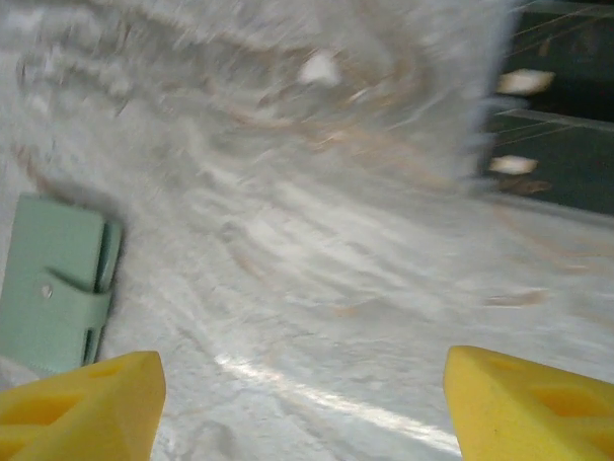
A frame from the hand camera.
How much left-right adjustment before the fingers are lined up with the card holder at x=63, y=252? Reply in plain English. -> The sideways correction needed to align the end effector with the card holder at x=63, y=252 is 0.144 meters left.
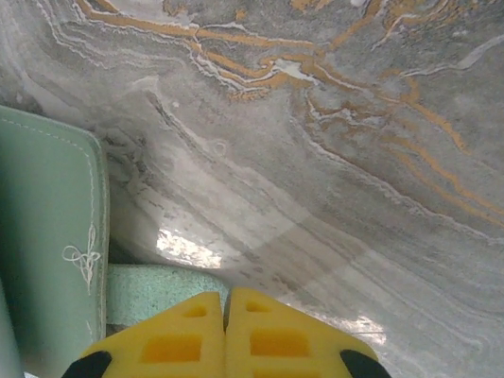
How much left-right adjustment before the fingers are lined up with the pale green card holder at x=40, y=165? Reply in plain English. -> The sideways correction needed to align the end effector with the pale green card holder at x=40, y=165 is 0.051 meters left.
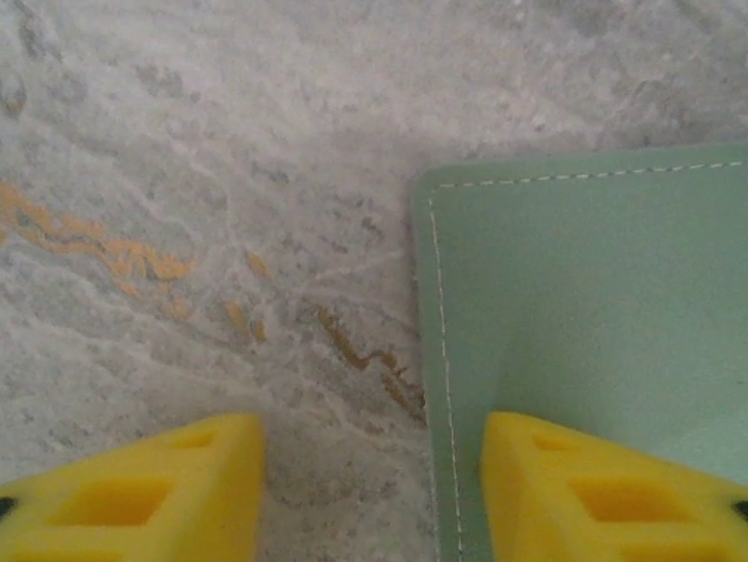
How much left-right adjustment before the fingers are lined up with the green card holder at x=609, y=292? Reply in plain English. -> The sideways correction needed to align the end effector with the green card holder at x=609, y=292 is 0.039 meters right.
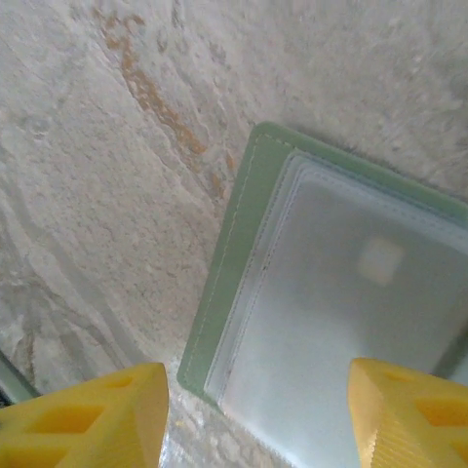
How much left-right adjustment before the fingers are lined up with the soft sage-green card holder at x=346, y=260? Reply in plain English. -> The sideways correction needed to align the end effector with the soft sage-green card holder at x=346, y=260 is 0.024 meters right.
